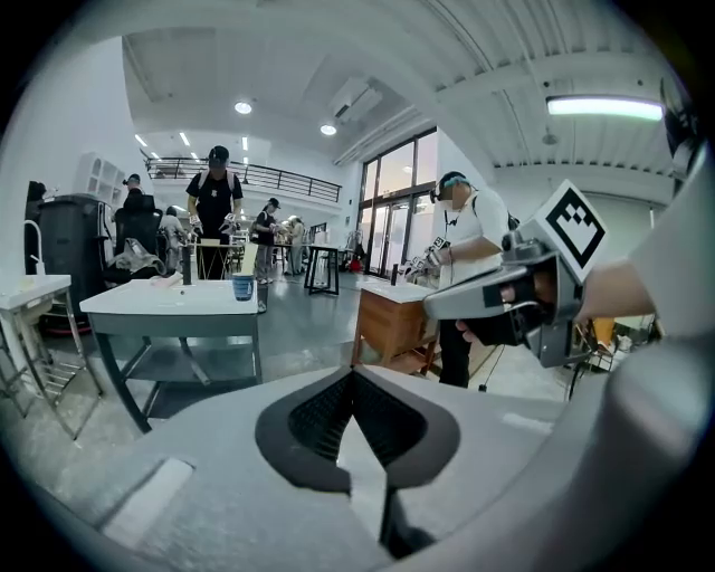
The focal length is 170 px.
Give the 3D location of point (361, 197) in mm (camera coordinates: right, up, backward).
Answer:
(198, 3381, -6106)

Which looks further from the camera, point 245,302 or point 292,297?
point 292,297

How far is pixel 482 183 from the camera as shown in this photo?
250.7 centimetres

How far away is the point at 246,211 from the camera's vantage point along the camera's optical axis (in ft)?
17.22

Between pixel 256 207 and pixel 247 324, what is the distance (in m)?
6.40

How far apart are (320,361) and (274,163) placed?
6.88m

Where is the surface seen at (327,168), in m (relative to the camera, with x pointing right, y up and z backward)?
(-1.170, 4.801, -6.112)

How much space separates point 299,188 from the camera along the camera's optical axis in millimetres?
5763

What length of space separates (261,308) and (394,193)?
4.77 m

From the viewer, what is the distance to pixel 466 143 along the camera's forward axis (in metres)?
1.67

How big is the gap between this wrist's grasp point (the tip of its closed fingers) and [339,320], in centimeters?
170.0

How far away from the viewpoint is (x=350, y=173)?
239.62 inches

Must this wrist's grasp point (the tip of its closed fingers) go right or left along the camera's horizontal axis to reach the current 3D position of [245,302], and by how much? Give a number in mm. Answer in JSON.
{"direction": "left", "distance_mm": 406}

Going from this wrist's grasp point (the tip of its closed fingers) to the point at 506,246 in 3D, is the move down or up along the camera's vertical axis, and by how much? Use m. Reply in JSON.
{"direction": "up", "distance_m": 0.096}

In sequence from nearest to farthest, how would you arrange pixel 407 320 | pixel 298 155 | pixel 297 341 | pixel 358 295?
pixel 407 320 < pixel 297 341 < pixel 358 295 < pixel 298 155

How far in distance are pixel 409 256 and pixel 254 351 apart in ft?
14.42

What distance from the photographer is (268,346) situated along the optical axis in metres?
1.09

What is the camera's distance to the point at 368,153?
16.696 feet

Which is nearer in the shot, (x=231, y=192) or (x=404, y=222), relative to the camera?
(x=231, y=192)

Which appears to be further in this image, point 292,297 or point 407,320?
point 292,297

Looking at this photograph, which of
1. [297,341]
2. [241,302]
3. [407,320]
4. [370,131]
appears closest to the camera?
[241,302]

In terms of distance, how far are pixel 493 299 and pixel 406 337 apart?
998 mm

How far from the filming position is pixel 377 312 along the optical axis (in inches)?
43.52

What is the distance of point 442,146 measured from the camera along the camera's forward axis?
3001mm

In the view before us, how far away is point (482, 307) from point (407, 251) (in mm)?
4623

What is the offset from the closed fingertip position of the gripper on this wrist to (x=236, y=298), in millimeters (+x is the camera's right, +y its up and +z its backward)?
(-439, 1, -422)

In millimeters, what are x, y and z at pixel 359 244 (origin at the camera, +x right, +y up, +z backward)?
(100, 1406, -5782)
